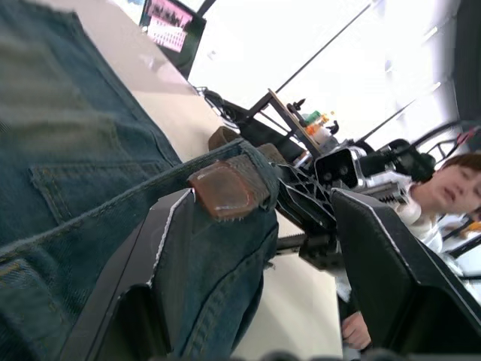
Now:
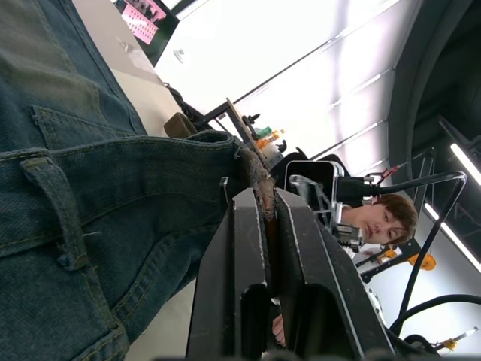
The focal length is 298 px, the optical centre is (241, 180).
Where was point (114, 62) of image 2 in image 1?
[137, 83]
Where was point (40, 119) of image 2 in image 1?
[40, 181]
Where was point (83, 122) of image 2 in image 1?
[98, 166]
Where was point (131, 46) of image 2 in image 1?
[157, 59]
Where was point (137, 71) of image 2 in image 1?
[166, 86]
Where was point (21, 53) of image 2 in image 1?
[20, 104]
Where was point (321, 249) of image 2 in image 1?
on the gripper
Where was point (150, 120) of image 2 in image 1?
[183, 138]
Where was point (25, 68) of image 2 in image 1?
[24, 121]
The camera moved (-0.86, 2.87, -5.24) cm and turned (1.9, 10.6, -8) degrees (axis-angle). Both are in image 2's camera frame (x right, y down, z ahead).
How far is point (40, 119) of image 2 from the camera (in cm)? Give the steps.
Match in image 1: (40, 181)
Lens distortion: small
With the camera's turn undone = (40, 181) rotated by (-1.9, -10.6, 8) degrees = (-51, 155)
Parallax in x = -51 - 40 = -91 px
Pixels from centre = -51 - 241 = -292 px
Depth = (focal length · move right - pixels from centre · move ahead) / parallax = (298 · (-0.86) - (-292) · (-5.24)) / (-91) = (-256.28 - 1530.08) / (-91) = -1786.36 / (-91) = 19.6 cm
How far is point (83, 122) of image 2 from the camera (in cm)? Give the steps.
Match in image 1: (98, 166)
Lens distortion: small
With the camera's turn undone = (98, 166) rotated by (-1.9, -10.6, 8) degrees = (26, 149)
Parallax in x = 26 - 83 = -57 px
Pixels from centre = 26 - 241 = -215 px
Depth = (focal length · move right - pixels from centre · move ahead) / parallax = (298 · (-0.86) - (-215) · (-5.24)) / (-57) = (-256.28 - 1126.6) / (-57) = -1382.88 / (-57) = 24.3 cm
